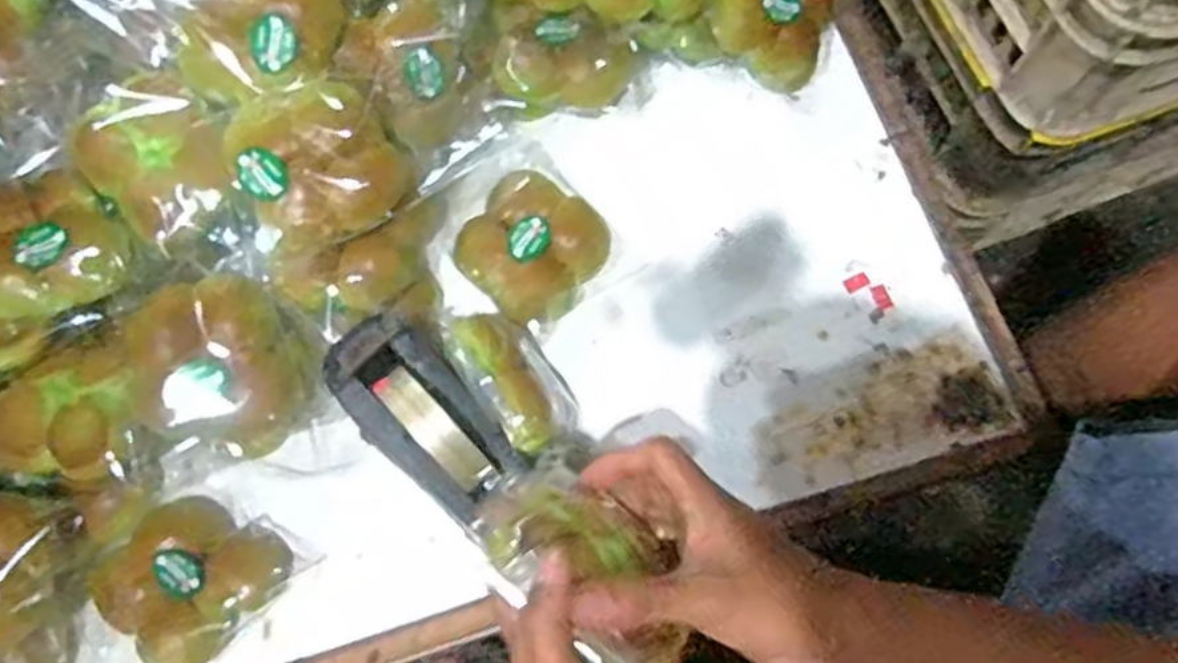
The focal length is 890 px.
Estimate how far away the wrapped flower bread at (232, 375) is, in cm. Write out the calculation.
Edge pixels: (127, 363), (319, 362)
Actual size ≈ 13.6 cm
Size in pixels = √((319 - 127)² + (363 - 362)²) = 192 px
Depth = focal length · actual size / size in pixels = 890 · 13.6 / 192 = 63.0 cm
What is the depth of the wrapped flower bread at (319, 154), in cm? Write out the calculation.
Edge pixels: (260, 98), (360, 234)
Actual size ≈ 11.8 cm
Size in pixels = √((360 - 260)² + (234 - 98)²) = 169 px
Depth = focal length · actual size / size in pixels = 890 · 11.8 / 169 = 62.1 cm
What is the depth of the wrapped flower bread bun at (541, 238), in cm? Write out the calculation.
Edge pixels: (587, 201), (497, 308)
Actual size ≈ 11.0 cm
Size in pixels = √((587 - 497)² + (308 - 201)²) = 140 px
Depth = focal length · actual size / size in pixels = 890 · 11.0 / 140 = 69.9 cm
